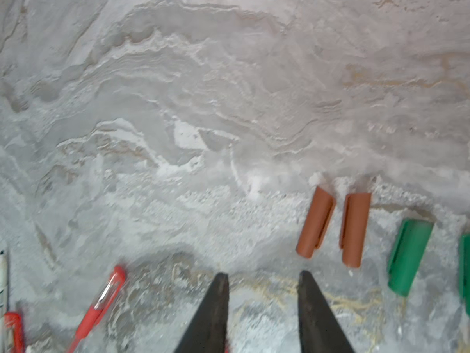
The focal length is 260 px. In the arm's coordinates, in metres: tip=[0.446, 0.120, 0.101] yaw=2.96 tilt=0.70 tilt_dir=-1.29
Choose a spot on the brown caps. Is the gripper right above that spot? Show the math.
Brown caps: at (355, 229)
Going straight down, the gripper lands at: (309, 241)
Error right in the picture ≈ 0.028 m
Error up in the picture ≈ 0.008 m
Picture right, in the arm's axes = (cos(yaw), sin(yaw)) = (cos(2.96), sin(2.96)) = (-0.984, 0.181)
Picture up, in the arm's axes = (-sin(yaw), cos(yaw)) = (-0.181, -0.984)
Move = error right × picture right + error up × picture up = 0.028 × (-0.984, 0.181) + 0.008 × (-0.181, -0.984) = (-0.029, -0.003) m
Target = tip + move = (0.446, 0.120) + (-0.029, -0.003) = (0.417, 0.117) m
Length of the move = √((-0.029)² + (-0.003)²) = 0.029 m
Lined up (within 0.02 m)? 0.029 ≥ 0.02, so no
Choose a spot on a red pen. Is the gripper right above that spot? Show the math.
Red pen: at (91, 312)
Going straight down, the gripper lands at: (309, 241)
Error right in the picture ≈ -0.184 m
Error up in the picture ≈ -0.069 m
Picture right, in the arm's axes = (cos(yaw), sin(yaw)) = (cos(2.96), sin(2.96)) = (-0.984, 0.181)
Picture up, in the arm's axes = (-sin(yaw), cos(yaw)) = (-0.181, -0.984)
Move = error right × picture right + error up × picture up = -0.184 × (-0.984, 0.181) + (-0.069) × (-0.181, -0.984) = (0.194, 0.035) m
Target = tip + move = (0.446, 0.120) + (0.194, 0.035) = (0.640, 0.155) m
Length of the move = √(0.194² + 0.035²) = 0.197 m
Lined up (within 0.02 m)? 0.197 ≥ 0.02, so no
